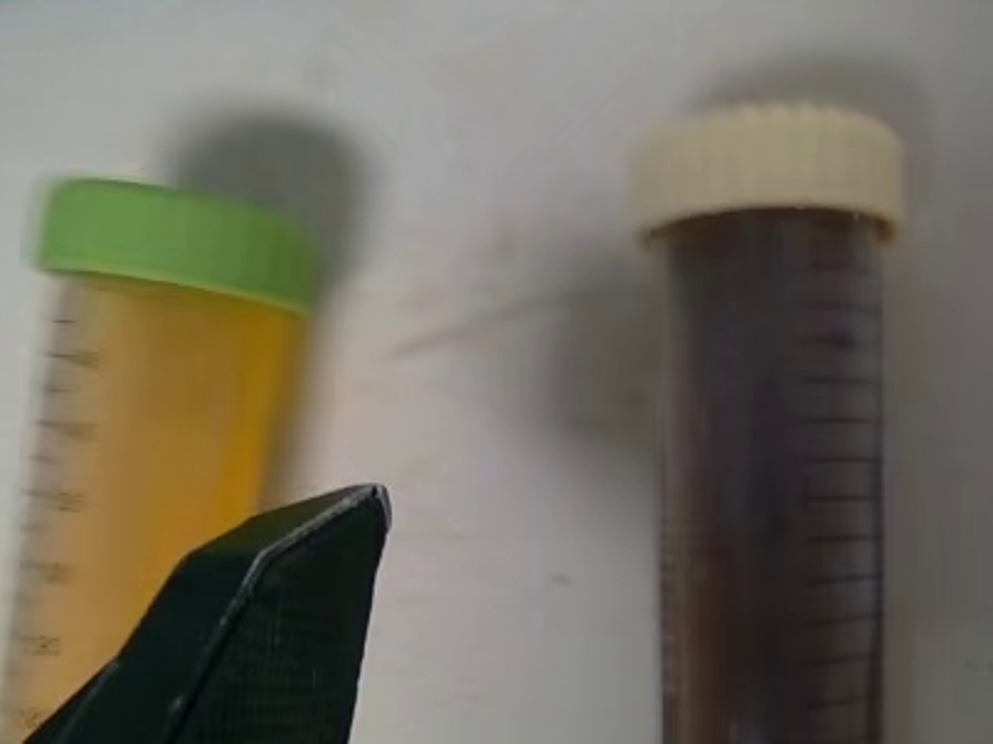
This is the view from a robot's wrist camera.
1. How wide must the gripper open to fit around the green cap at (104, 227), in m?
Somewhere near 0.01 m.
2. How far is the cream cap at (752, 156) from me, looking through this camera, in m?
Looks like 0.11 m.
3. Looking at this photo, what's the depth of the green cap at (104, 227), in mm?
112 mm, roughly.
